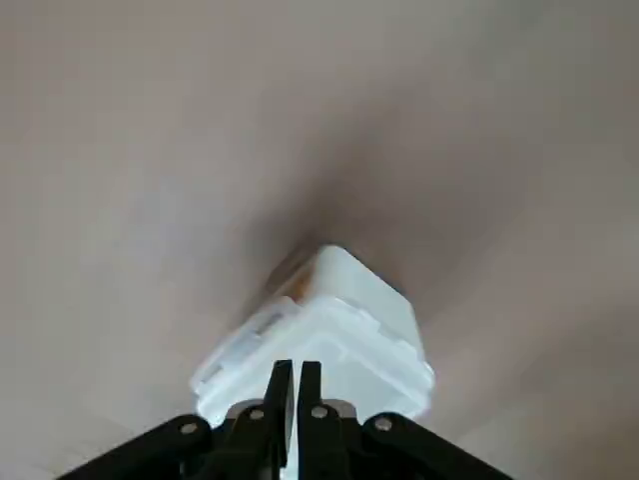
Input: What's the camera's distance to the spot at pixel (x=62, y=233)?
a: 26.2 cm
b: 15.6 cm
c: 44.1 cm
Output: c
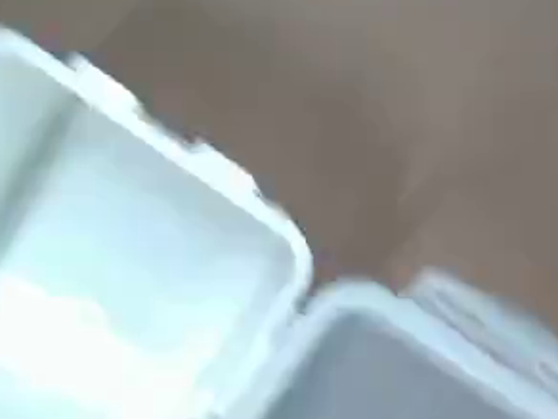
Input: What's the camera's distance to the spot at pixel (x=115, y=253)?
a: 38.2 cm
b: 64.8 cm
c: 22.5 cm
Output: a
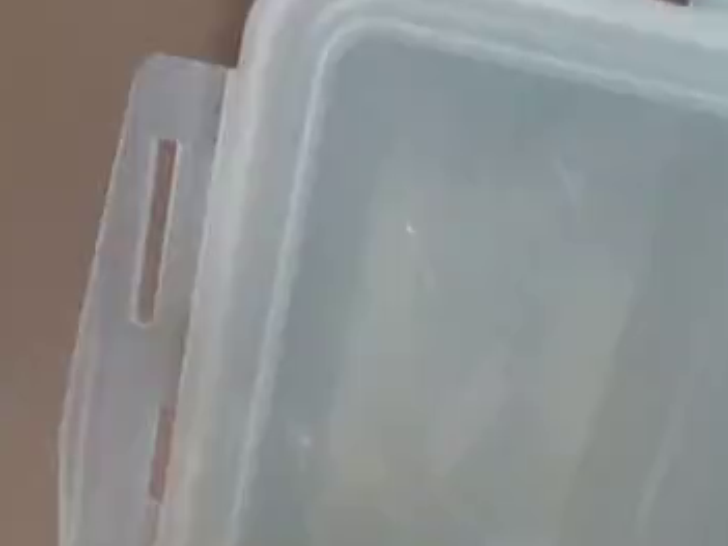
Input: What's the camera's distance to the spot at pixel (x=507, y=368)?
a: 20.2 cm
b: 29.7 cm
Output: b
